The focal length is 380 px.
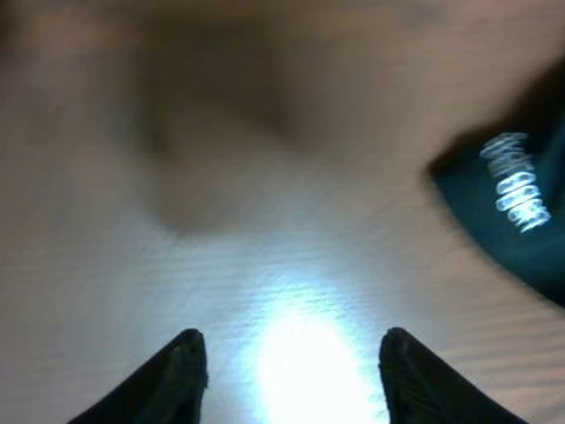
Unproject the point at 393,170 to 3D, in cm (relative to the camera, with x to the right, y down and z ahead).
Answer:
(4.7, -1.8, 16.0)

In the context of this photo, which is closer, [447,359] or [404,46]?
[404,46]

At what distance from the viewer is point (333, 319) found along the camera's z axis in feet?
0.562

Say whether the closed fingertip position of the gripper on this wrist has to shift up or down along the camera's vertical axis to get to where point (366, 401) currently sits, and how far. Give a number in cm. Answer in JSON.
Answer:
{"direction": "down", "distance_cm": 5.7}

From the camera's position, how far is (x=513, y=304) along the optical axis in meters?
0.180

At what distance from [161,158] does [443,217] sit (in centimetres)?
12.1

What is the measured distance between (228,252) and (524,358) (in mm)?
158

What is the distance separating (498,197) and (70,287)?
17.8cm

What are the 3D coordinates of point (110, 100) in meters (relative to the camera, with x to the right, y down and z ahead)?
(-0.064, -0.041, 0.143)

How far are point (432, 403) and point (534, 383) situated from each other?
0.575 feet

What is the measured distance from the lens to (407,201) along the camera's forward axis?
0.163 m

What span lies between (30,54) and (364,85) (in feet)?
0.404

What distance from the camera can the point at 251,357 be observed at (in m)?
0.171

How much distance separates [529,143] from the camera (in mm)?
156

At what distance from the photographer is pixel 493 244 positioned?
164mm

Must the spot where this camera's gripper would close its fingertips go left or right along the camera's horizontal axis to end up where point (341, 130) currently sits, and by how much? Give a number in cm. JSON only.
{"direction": "right", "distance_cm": 2.2}

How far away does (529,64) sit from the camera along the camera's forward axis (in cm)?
15.7

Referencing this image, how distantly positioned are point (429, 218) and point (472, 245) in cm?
2.6

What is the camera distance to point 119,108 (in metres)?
0.144

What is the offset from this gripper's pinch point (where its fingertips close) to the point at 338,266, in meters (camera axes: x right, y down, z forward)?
(0.022, -0.010, 0.071)

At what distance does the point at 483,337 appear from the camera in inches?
7.16

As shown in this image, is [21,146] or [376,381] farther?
[376,381]

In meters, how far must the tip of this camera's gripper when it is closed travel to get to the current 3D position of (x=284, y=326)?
0.076

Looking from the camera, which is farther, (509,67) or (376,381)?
(376,381)

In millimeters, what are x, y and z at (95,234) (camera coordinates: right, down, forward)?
(-73, 9, 152)
